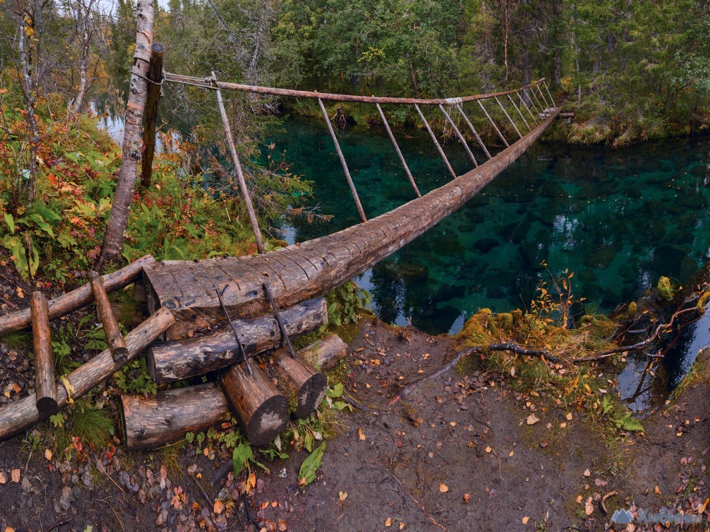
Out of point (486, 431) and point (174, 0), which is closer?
point (486, 431)

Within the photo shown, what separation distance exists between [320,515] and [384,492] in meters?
0.65

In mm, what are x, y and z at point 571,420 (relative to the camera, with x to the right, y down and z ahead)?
(2440, 1742, 5028)

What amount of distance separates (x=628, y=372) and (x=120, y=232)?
264 inches

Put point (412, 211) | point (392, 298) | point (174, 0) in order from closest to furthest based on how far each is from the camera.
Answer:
point (412, 211)
point (392, 298)
point (174, 0)

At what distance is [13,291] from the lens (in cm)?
379

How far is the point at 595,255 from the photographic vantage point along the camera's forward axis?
10.4 metres

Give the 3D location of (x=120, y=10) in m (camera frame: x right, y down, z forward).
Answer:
(-3.69, -4.03, 6.93)

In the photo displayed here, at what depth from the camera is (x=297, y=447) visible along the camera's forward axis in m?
4.10

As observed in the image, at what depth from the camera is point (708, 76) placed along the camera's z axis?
1594 centimetres

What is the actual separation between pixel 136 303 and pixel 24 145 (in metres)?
1.98

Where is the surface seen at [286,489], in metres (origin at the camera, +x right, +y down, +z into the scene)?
(-0.59, 1.93, 3.83)

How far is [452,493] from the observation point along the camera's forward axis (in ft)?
13.9

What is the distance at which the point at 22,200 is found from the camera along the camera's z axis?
13.9ft

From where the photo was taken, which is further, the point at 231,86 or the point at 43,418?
the point at 231,86

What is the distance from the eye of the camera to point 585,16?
17525 millimetres

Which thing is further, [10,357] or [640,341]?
[640,341]

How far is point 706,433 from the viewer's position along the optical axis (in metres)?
4.52

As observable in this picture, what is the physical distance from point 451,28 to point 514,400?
2086 cm

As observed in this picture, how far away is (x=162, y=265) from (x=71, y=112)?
15.4 feet

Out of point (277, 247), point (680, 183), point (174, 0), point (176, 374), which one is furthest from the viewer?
point (174, 0)

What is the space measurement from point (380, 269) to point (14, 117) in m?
6.80

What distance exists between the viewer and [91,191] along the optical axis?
5507 millimetres
